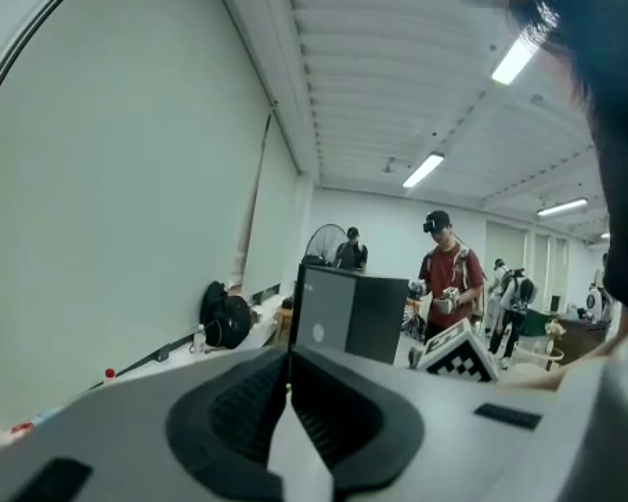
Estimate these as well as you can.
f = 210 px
Operator: depth check: point [252, 231] beyond point [356, 184]?
Robot: nope
